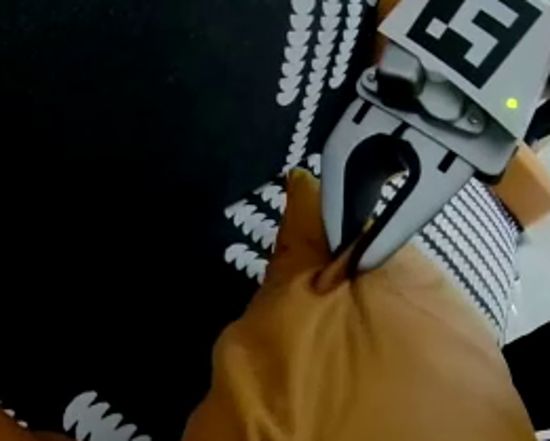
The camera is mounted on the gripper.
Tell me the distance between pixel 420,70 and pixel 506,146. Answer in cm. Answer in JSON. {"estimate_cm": 6.5}
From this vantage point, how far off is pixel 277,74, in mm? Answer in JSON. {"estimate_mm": 385}
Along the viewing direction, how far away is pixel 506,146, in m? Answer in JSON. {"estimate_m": 0.170}
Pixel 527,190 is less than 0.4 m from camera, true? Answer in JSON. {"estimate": false}
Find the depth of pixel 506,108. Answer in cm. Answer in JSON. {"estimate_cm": 14.9}
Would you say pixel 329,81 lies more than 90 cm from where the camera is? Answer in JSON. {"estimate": false}
